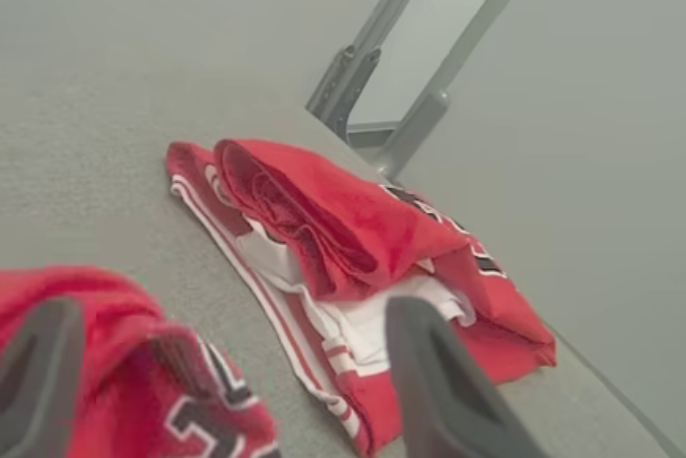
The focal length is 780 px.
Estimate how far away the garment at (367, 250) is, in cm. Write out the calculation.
Actual span ≈ 9.6 cm
Edges: (272, 320), (430, 205)
Apparent span = √((430 − 272)² + (320 − 205)²) = 195 px
Depth = focal length × actual span ÷ apparent span = 780 × 9.6 ÷ 195 = 38.4 cm
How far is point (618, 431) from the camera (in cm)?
46.1
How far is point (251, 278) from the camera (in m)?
0.38
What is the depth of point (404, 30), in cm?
120.5
